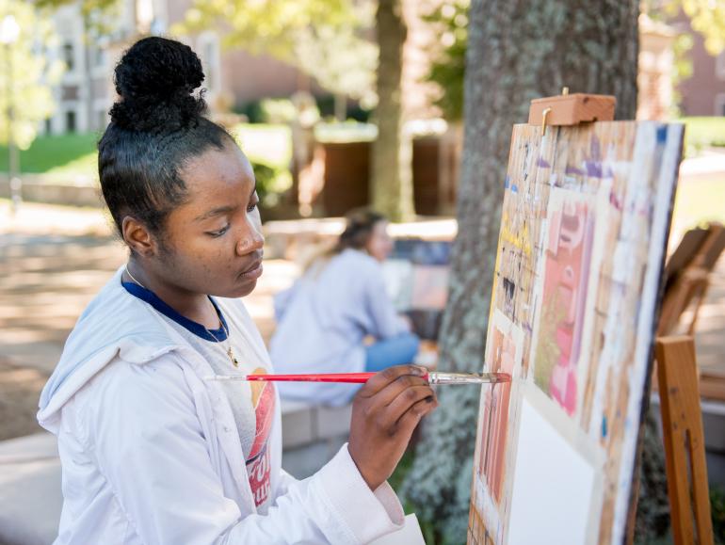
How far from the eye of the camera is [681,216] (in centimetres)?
1492

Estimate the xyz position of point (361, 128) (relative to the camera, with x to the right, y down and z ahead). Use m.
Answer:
(-0.05, -4.64, 29.91)

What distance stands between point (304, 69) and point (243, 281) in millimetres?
30093

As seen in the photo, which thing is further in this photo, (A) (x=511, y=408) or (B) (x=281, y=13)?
(B) (x=281, y=13)

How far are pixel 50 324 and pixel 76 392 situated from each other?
7022 mm

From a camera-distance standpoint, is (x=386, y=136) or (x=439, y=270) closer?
(x=439, y=270)

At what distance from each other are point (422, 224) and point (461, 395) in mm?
10816

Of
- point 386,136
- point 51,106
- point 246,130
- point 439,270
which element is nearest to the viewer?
point 439,270

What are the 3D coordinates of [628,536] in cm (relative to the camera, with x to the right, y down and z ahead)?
(32, 32, 113)

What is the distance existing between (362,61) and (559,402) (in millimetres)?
29524

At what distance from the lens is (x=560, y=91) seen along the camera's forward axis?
10.6 feet

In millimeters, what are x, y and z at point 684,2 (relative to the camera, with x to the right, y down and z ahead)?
(3110, -2606, 8961)

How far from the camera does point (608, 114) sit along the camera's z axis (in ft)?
4.14

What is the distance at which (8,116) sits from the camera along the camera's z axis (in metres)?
19.2

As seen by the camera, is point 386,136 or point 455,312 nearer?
point 455,312

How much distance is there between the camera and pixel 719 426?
12.9ft

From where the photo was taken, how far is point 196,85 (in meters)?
1.65

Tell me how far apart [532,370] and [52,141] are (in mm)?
32201

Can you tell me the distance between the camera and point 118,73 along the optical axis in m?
1.60

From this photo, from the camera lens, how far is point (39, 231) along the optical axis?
51.7ft

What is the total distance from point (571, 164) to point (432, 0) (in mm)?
20261

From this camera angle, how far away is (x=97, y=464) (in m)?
1.50

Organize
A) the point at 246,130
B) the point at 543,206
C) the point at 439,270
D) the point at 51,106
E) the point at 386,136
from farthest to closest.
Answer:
the point at 246,130, the point at 51,106, the point at 386,136, the point at 439,270, the point at 543,206
